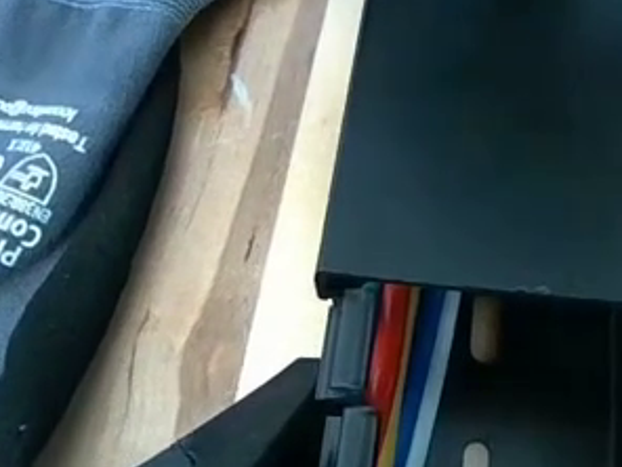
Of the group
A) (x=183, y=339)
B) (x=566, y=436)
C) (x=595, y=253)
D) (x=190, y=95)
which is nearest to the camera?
(x=595, y=253)

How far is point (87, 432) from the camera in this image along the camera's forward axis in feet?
0.409

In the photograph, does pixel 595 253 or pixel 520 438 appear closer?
pixel 595 253

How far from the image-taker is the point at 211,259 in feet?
0.451

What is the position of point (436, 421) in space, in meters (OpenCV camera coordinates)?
(0.021, 0.032, 0.111)

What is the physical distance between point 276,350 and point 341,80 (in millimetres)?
63

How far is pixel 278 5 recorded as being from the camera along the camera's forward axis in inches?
6.55

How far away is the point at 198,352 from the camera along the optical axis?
0.423 feet

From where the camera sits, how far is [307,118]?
15.1 centimetres

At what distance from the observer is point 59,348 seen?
0.123 metres

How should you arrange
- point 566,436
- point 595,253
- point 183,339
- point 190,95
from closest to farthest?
1. point 595,253
2. point 566,436
3. point 183,339
4. point 190,95

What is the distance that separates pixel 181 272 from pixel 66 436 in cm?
3.5

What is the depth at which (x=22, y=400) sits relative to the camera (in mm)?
117

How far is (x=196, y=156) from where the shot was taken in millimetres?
149

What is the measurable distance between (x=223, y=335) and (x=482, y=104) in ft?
0.221

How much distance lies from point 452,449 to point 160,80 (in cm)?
9.5

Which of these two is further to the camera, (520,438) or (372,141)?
(520,438)

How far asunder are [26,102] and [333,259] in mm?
93

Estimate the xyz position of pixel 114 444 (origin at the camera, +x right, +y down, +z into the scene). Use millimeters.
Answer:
(-33, 37, 123)

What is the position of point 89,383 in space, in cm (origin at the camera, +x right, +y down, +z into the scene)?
(-3.9, 2.7, 12.9)

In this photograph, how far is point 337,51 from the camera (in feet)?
0.519
